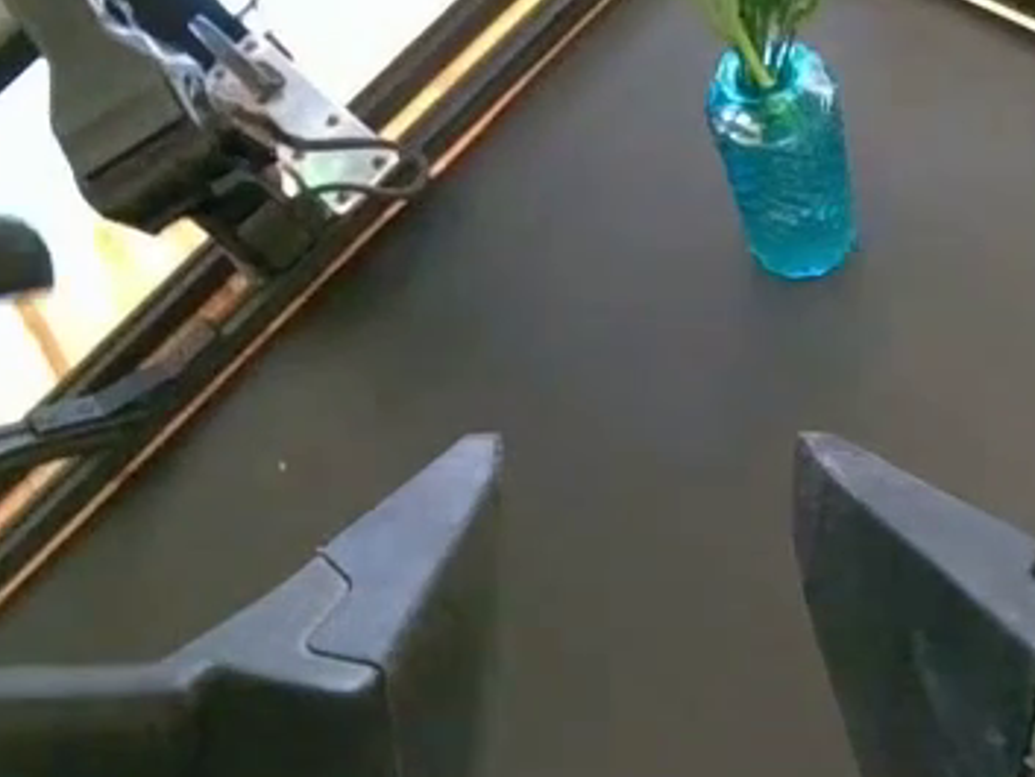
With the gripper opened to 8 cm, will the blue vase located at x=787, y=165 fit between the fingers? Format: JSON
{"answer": true}
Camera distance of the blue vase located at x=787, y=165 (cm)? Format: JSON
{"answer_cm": 40.2}
